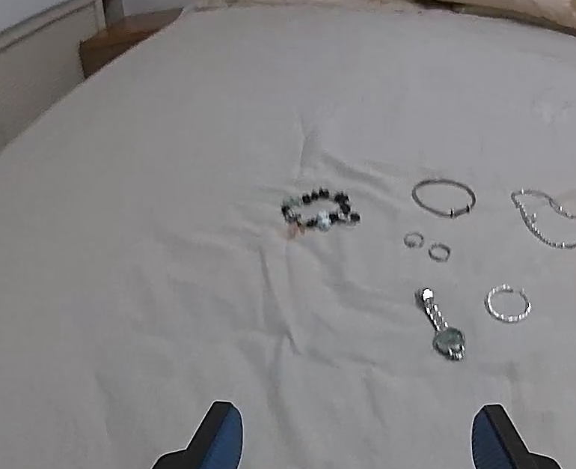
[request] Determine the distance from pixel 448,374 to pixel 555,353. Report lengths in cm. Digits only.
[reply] 9.4
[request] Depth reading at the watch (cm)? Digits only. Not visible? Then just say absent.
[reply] 34.2
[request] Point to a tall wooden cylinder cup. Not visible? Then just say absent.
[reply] absent
